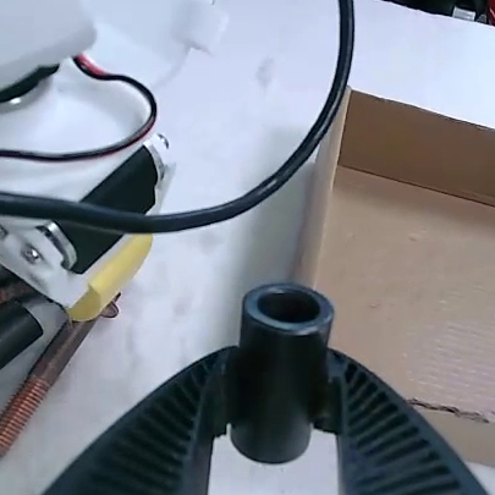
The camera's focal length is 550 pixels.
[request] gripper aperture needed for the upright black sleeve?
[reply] 0.9in.
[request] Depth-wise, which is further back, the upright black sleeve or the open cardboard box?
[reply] The open cardboard box.
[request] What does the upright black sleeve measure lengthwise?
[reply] 1.6in.
